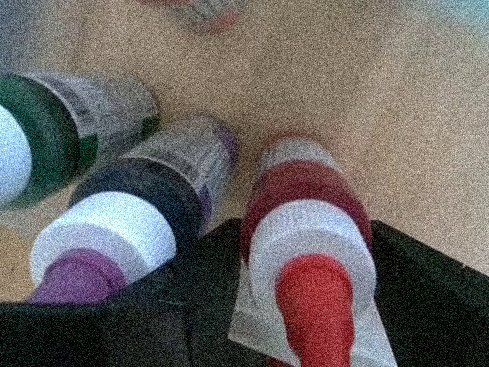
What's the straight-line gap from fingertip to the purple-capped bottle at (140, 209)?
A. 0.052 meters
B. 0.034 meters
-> A. 0.052 meters
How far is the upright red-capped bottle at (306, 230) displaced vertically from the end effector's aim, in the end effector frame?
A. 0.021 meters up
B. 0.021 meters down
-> A. 0.021 meters up
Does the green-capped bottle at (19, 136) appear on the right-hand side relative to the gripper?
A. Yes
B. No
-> B. No
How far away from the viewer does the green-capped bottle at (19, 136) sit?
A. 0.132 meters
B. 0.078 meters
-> B. 0.078 meters
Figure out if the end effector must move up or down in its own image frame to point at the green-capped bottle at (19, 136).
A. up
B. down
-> A. up
